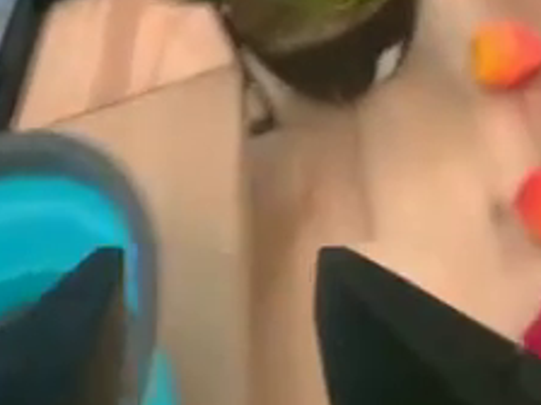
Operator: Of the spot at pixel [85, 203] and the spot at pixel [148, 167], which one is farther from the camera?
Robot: That would be the spot at pixel [148, 167].
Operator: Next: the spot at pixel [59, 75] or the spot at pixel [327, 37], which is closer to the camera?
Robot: I'd say the spot at pixel [327, 37].
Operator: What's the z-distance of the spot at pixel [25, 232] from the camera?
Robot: About 312 mm from the camera.
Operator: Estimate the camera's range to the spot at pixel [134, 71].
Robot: About 523 mm from the camera.
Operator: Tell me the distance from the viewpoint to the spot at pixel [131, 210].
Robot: 246 mm from the camera.
